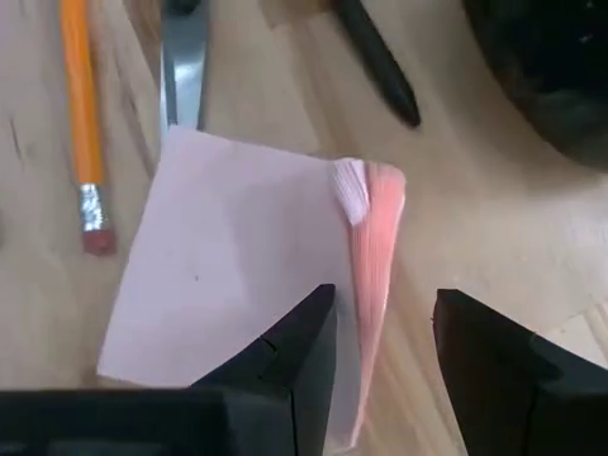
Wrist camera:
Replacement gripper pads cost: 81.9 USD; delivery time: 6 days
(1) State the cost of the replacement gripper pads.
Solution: 81.9 USD
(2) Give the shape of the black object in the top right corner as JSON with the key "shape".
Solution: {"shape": "round"}
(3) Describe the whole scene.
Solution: A pale pinkish sheet with a pink strip along its right side lies on a light wooden surface, between two dark gripper fingers at the bottom. Above and beside it are an orange pencil with an eraser, a grey metallic-looking item and a black pen-like object. Part of a rounded black object fills the top right corner.
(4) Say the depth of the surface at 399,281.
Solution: Approx. 0.130 meters.
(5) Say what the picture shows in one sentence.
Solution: A robot gripper is over a wooden surface holding a pale pink sheet, an orange pencil and a few other items.
